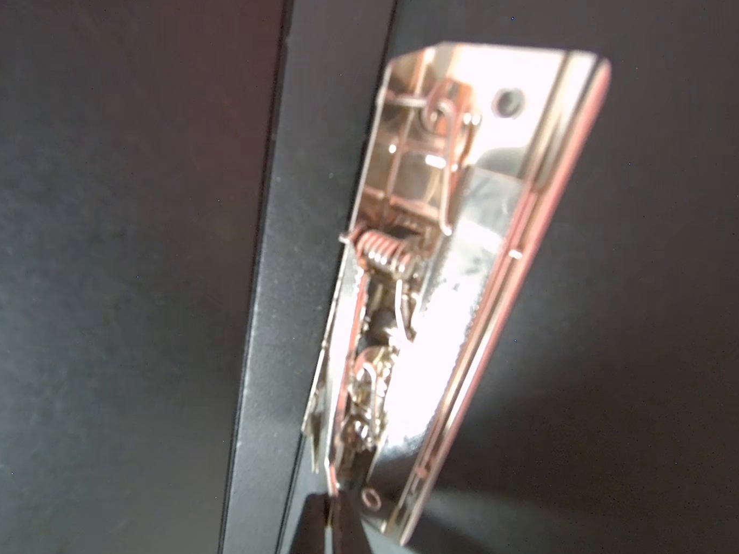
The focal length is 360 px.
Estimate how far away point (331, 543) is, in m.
0.084
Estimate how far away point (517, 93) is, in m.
0.059
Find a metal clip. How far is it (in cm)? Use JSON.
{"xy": [486, 113], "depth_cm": 6.3}
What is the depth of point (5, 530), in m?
0.096
